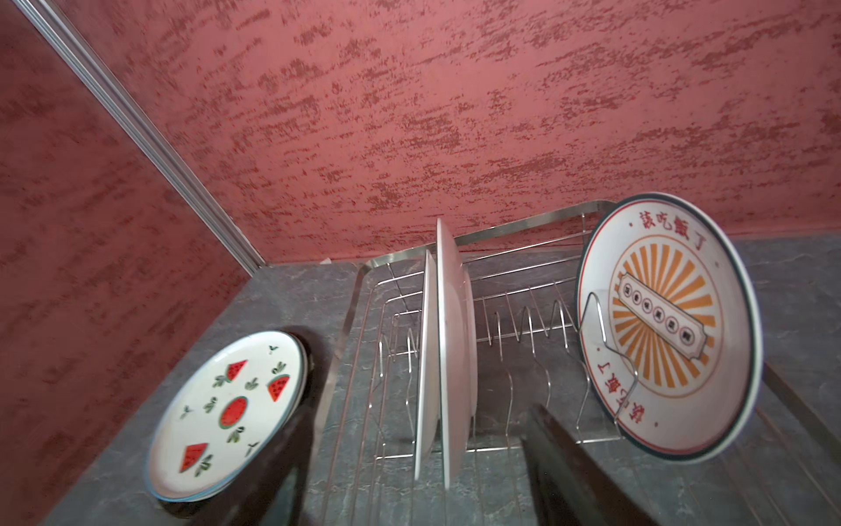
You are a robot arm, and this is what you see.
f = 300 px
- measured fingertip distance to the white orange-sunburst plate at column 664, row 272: 22.6 cm
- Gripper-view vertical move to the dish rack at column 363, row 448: Down
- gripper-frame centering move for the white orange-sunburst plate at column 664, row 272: Right 18.7 cm, then down 2.1 cm
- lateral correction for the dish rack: Left
